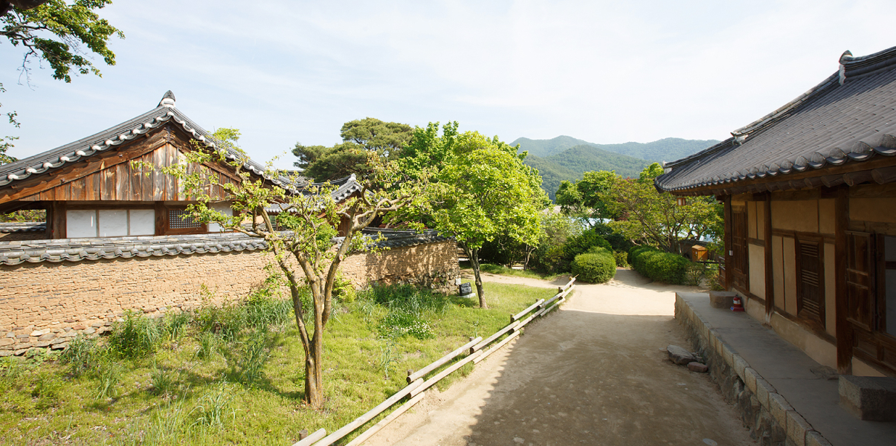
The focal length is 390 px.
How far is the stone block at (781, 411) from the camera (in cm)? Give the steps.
Edges: (770, 393), (785, 425)
True size: about 43.8 cm
Size in pixels = sqrt((785 - 770)^2 + (425 - 393)^2) = 35 px
Depth = focal length * true size / size in pixels = 390 * 43.8 / 35 = 488.1 cm
